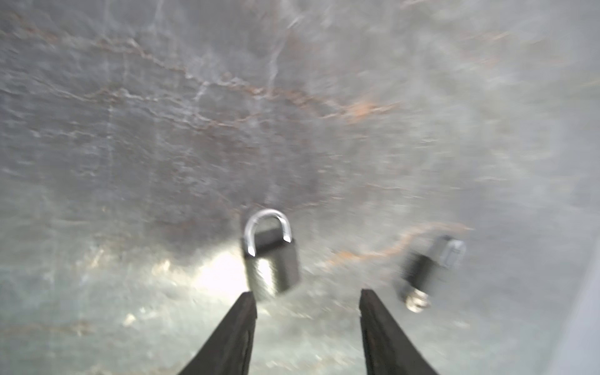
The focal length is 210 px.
<question>Would the gripper fingertips be able to reach the silver shackle by moving at most 30mm in a straight line?
[A] Yes
[B] No</question>
<answer>[B]</answer>
<question>Is the padlock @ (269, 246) farther right than the robot hand?
[A] Yes
[B] No</question>
<answer>[B]</answer>
<question>Does a forward move of 90mm leave the gripper's fingertips short of the padlock?
[A] No
[B] Yes</question>
<answer>[A]</answer>
